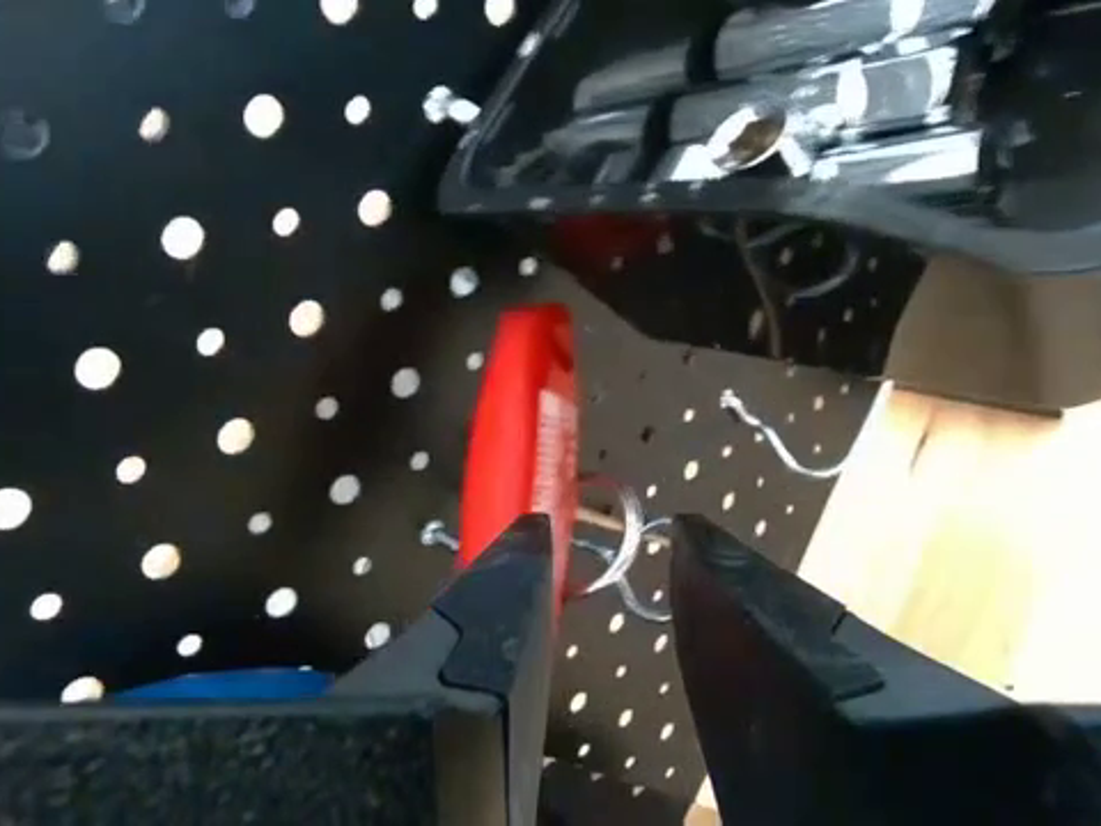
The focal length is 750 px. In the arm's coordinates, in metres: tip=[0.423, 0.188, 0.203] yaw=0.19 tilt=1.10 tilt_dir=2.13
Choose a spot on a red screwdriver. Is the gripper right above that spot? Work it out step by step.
Red screwdriver: pixel (517, 437)
Spot straight below the gripper: (949, 773)
Gap right in the image ≈ -0.016 m
Gap up in the image ≈ 0.022 m
Image right, in the arm's axes = (cos(yaw), sin(yaw)) = (cos(0.19), sin(0.19)) = (0.982, 0.189)
Image up, in the arm's axes = (-sin(yaw), cos(yaw)) = (-0.189, 0.982)
Move = gap right × image right + gap up × image up = -0.016 × (0.982, 0.189) + 0.022 × (-0.189, 0.982) = (-0.020, 0.019) m
New position = tip + move = (0.423, 0.188) + (-0.020, 0.019) = (0.403, 0.207) m
Distance to move = √((-0.020)² + 0.019²) = 0.028 m
Lined up (within 0.02 m)? 0.028 ≥ 0.02, so no
